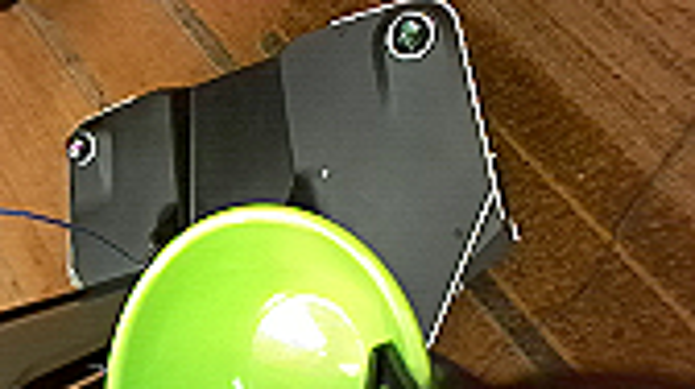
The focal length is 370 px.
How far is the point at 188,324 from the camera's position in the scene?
16.1 centimetres

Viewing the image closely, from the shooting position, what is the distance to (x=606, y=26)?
1.999 feet

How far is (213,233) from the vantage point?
0.521 ft

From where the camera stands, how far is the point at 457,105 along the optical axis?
1.364 ft

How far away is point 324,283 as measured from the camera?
17.0 centimetres

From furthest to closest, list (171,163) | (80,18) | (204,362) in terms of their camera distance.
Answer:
(80,18) → (171,163) → (204,362)

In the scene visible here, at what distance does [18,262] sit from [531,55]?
1.409 m

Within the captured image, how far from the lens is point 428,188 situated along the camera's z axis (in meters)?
0.418

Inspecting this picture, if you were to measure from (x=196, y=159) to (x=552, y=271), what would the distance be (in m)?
0.612

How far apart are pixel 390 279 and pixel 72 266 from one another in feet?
2.085

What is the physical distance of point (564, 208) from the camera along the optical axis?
2.077 feet

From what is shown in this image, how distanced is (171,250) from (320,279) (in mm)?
64

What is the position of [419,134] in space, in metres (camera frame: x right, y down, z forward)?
(0.085, -0.069, 0.433)

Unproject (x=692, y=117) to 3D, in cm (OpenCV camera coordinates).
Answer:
(53.7, -11.9, 57.9)

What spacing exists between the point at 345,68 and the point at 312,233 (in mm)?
356

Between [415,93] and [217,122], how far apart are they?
0.300m

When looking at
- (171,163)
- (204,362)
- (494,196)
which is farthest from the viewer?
(171,163)

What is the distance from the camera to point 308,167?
0.480 m

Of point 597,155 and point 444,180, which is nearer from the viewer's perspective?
point 444,180

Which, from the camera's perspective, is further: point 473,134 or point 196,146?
point 196,146

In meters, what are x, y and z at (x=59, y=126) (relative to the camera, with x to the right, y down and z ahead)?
(-0.775, -0.185, 1.008)

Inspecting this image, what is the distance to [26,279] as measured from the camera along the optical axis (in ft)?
3.505

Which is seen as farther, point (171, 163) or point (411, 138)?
point (171, 163)
